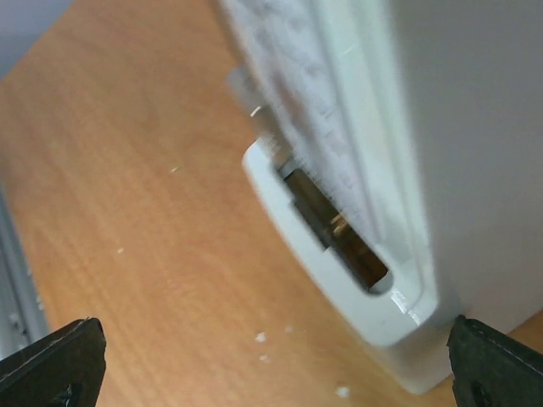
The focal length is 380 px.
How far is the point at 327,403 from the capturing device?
0.15m

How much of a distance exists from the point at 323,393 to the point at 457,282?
0.289ft

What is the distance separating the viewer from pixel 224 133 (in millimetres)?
240

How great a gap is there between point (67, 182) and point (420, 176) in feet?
0.99

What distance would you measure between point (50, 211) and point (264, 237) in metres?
0.20

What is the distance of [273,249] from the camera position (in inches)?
7.35

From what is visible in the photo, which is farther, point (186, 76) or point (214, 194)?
point (186, 76)

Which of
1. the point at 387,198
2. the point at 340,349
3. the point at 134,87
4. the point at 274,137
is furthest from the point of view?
the point at 134,87

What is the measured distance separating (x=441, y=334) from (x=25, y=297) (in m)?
0.28

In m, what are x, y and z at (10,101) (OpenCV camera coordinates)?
(-0.297, -0.116, 0.426)

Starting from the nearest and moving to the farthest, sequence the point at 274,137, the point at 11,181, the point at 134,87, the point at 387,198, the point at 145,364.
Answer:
1. the point at 387,198
2. the point at 274,137
3. the point at 145,364
4. the point at 134,87
5. the point at 11,181

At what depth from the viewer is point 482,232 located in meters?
0.08

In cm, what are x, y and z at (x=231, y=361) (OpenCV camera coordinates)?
(-1.8, 7.2, 17.1)

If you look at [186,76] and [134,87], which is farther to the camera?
[134,87]

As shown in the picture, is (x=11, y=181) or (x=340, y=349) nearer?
(x=340, y=349)

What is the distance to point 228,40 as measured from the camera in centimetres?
28.2

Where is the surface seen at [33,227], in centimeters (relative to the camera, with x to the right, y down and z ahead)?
(-18.7, 1.9, 29.4)

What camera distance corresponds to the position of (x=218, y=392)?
6.59 inches

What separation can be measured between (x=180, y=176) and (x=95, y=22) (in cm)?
28.6

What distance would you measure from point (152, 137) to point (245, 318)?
0.16m

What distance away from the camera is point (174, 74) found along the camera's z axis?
296 millimetres

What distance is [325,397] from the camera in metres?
0.15

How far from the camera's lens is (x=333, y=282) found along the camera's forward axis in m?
0.10
